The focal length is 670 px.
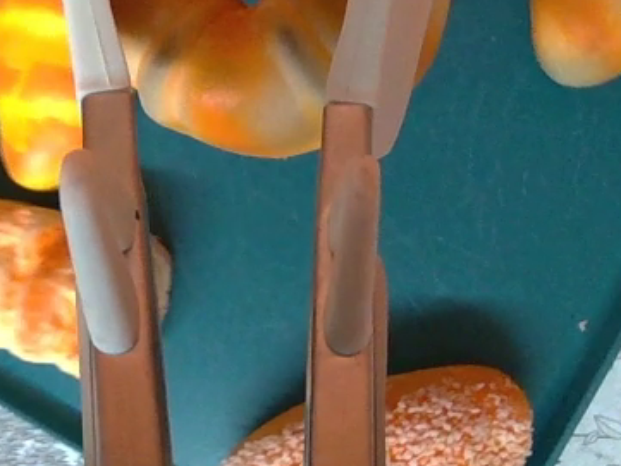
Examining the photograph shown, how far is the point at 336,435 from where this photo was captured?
0.264 ft

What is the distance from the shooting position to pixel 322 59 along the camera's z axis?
0.13 m

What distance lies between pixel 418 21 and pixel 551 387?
0.564 ft

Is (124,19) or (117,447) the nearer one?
(117,447)

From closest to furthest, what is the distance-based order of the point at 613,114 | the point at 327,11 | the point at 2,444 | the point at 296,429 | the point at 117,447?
the point at 117,447 → the point at 327,11 → the point at 296,429 → the point at 613,114 → the point at 2,444

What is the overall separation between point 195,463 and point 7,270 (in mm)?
107

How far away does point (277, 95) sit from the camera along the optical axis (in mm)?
137

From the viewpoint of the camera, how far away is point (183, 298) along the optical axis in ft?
0.86

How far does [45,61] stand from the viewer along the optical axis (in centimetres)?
23.6

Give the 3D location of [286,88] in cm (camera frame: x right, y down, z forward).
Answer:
(-0.5, -2.8, 13.6)

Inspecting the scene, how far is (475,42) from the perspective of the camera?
0.25 m

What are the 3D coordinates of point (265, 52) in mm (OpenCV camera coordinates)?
(-9, -35, 136)

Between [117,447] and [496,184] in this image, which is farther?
[496,184]

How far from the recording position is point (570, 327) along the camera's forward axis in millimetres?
243

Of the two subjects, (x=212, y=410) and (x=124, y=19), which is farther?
(x=212, y=410)

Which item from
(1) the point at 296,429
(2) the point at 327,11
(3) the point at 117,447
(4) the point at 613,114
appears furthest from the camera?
(4) the point at 613,114

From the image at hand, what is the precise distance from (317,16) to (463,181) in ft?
0.42

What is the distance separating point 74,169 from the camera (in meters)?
0.09

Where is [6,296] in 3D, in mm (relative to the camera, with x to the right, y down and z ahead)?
(-110, 23, 229)

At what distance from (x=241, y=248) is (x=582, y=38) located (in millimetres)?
132

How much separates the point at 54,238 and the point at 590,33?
186mm

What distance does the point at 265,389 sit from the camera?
10.15 inches

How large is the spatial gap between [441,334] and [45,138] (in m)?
0.16
